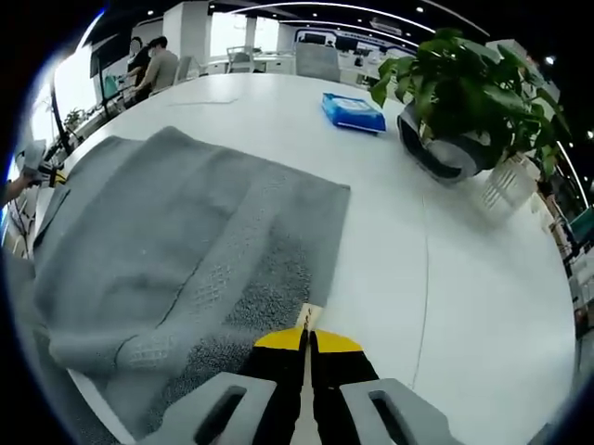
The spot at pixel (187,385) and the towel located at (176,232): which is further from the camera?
The towel located at (176,232)
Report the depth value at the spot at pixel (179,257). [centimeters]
13.2 cm
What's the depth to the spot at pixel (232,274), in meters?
0.131 m
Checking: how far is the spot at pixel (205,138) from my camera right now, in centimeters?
25.5 cm
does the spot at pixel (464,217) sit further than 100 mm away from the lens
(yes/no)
Yes
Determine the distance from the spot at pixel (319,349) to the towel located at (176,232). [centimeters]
14.6 cm
